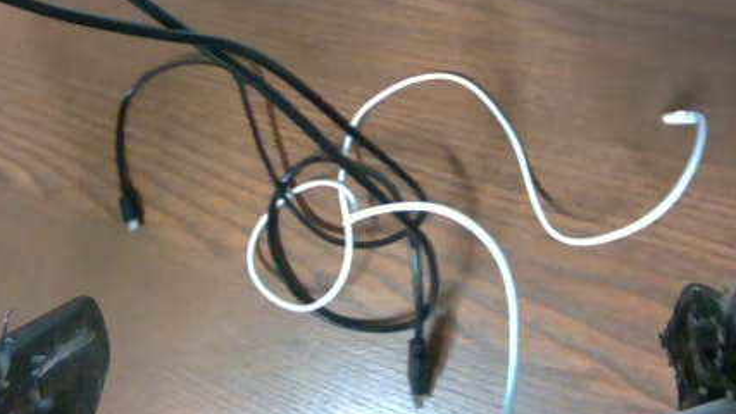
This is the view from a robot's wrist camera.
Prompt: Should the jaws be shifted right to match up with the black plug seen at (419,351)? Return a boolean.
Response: True

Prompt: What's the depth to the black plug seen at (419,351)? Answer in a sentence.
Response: From the lens, the black plug seen at (419,351) is about 315 mm away.

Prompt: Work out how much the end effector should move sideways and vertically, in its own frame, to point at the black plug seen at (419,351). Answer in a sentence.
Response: To line the gripper up with the black plug seen at (419,351) in its own frame, it should move 25 mm to the right and 163 mm down.

